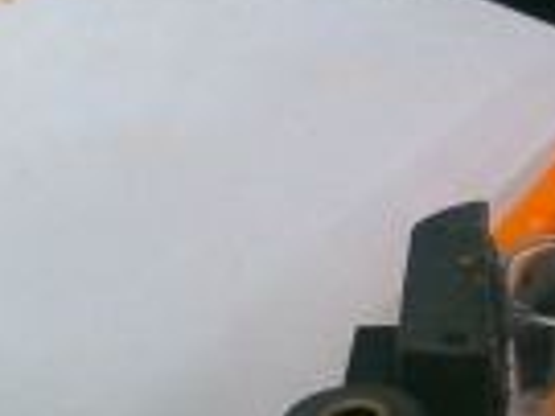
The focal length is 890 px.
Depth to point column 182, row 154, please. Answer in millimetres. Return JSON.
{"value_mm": 388}
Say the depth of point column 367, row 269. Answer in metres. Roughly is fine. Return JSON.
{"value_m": 0.33}
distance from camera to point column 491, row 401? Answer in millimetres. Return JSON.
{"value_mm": 77}
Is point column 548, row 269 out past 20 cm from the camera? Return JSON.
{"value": false}
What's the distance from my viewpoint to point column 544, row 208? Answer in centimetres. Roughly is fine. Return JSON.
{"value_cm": 29}
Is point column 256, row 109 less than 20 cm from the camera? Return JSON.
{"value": false}
